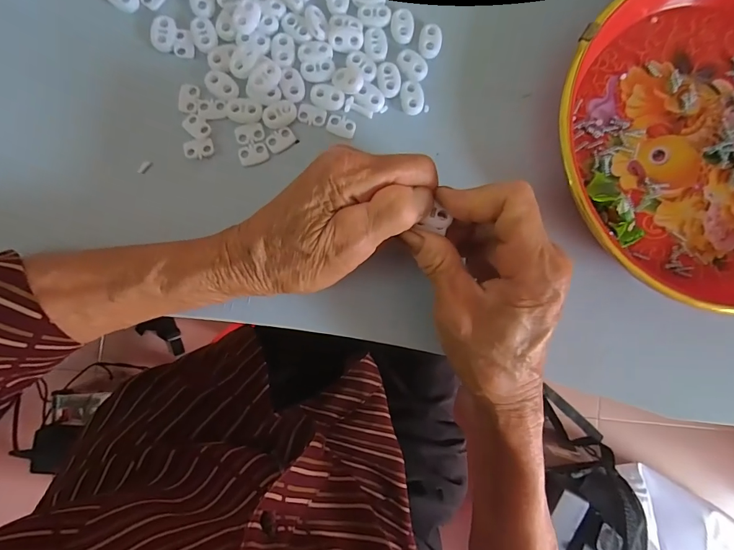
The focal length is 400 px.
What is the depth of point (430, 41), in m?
0.257
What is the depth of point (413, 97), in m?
0.256
